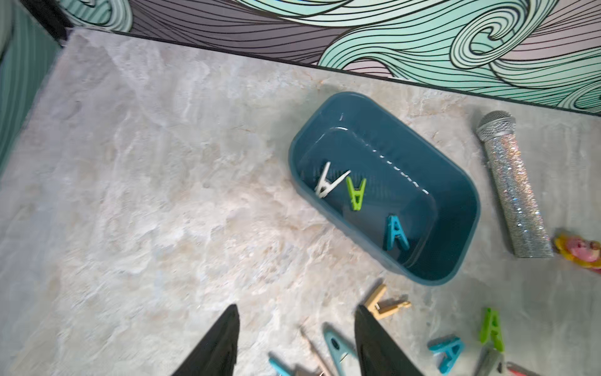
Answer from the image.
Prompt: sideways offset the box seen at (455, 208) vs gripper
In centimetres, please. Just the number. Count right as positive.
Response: +22.6

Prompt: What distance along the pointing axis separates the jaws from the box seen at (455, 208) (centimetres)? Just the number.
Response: 19.3

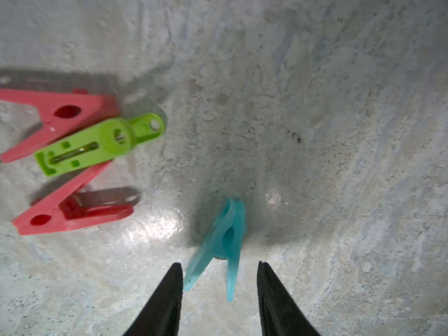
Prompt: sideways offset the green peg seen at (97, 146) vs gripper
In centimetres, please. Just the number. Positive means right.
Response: -4.6

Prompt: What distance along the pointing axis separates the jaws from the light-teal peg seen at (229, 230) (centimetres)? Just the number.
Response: 1.0

